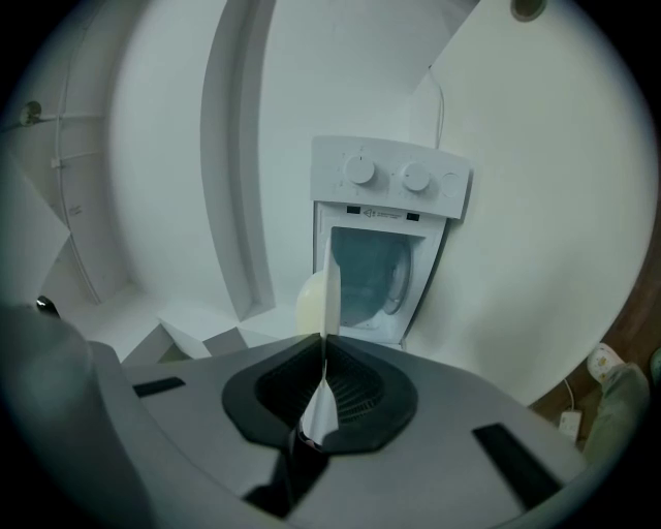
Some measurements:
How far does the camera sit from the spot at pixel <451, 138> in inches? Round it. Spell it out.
nine inches
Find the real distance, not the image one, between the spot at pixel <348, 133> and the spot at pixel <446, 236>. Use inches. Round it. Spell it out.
nineteen inches
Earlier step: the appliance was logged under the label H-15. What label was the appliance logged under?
The label H-15.
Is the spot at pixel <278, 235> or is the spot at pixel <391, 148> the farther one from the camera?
the spot at pixel <278, 235>
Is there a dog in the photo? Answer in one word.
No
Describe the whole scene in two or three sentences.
A wide-angle camera on a grey gripper looks toward a white appliance with knobs and a see-through door, set among white surfaces. At the right edge, part of a person's leg and a light-coloured shoe show above a dark wooden floor.
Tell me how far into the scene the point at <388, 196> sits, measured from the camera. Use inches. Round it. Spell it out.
eight inches
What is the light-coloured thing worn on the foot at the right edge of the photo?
It is a shoe that looks like a clog.
